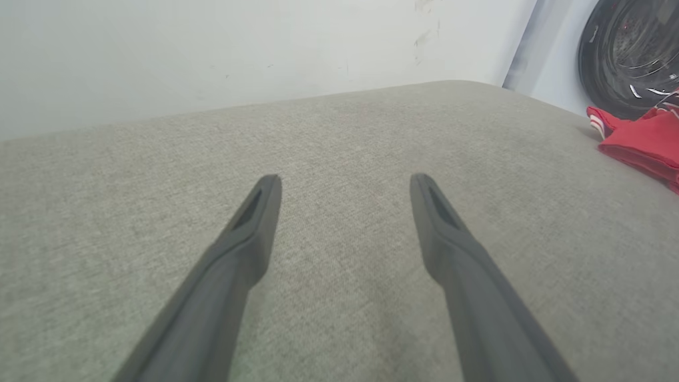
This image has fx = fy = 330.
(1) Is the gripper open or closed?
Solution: The gripper is open, with a clear gap between its fingers.
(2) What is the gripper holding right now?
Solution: It isn't holding anything.
(3) Please report the distance between the lens and the washing machine door located at (667, 24).
Solution: 766 millimeters.
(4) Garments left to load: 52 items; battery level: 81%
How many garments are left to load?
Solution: 52 items
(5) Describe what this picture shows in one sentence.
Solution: Two grey gripper fingers reach over a plain greyish surface with a pale wall behind it, and at the right edge there is a red cloth near a round, dark-rimmed door like a washing machine's.
